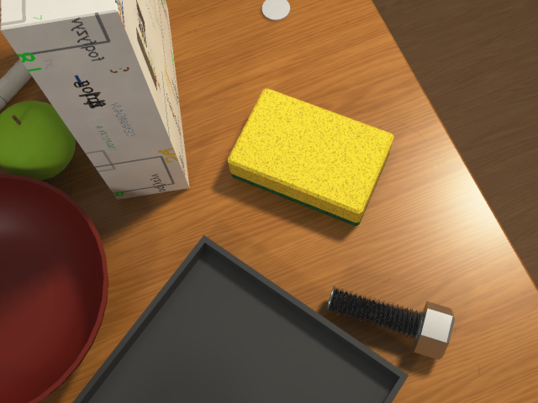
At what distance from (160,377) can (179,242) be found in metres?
0.098

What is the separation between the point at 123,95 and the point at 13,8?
0.263 feet

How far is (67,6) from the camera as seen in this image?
0.316 metres

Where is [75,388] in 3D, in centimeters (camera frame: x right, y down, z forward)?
(-13.3, 12.8, 46.1)

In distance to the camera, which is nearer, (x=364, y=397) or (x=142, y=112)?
(x=142, y=112)

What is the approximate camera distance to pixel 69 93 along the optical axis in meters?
0.371

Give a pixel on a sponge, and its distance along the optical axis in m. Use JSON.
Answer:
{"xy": [310, 156], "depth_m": 0.486}

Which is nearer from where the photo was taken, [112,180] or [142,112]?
[142,112]

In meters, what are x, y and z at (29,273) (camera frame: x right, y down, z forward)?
(-0.174, 0.052, 0.490)

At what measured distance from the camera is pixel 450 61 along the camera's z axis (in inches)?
62.26

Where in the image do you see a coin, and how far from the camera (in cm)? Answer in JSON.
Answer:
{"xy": [276, 9], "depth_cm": 56.8}

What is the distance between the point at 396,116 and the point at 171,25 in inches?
8.06

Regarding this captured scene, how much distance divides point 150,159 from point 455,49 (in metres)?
1.293

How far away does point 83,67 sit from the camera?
0.351 meters

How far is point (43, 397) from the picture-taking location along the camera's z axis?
16.34 inches

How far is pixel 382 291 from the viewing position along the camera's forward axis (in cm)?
47.6

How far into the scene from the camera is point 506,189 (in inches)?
57.34

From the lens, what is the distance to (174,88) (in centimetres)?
51.9

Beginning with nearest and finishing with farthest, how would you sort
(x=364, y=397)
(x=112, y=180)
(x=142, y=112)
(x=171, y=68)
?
(x=142, y=112) → (x=364, y=397) → (x=112, y=180) → (x=171, y=68)
